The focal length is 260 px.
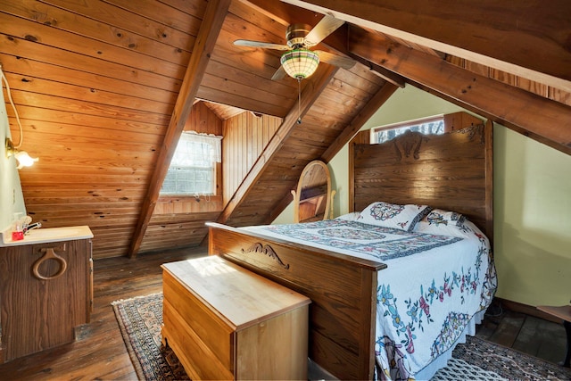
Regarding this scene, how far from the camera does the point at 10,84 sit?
1865 millimetres

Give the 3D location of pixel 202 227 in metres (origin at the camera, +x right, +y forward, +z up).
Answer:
(-1.46, 4.62, -0.66)

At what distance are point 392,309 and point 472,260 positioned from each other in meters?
1.27

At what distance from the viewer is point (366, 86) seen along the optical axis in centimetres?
331

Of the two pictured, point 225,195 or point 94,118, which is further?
point 225,195

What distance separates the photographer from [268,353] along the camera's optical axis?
4.08ft

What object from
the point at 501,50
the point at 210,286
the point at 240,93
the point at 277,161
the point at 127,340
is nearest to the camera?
the point at 501,50

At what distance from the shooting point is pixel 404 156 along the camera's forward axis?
10.4 feet

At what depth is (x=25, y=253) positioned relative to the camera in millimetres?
1825

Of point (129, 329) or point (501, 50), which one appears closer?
point (501, 50)

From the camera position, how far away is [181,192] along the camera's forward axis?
423 cm

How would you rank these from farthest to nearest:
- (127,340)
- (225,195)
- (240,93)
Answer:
(225,195) → (240,93) → (127,340)

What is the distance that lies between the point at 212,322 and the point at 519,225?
2.79m

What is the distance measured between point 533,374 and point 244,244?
2061mm

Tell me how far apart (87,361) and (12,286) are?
2.38ft

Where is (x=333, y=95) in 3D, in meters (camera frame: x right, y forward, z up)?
(0.58, 3.16, 1.15)

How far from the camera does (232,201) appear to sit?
4363mm

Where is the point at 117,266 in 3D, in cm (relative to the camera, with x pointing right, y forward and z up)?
(-245, 381, -111)

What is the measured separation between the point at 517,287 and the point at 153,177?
12.9 feet

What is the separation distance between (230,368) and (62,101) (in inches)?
92.7

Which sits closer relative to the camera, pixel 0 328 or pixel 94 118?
pixel 0 328

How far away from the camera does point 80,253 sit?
6.71 ft

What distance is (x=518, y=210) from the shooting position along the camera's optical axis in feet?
7.97
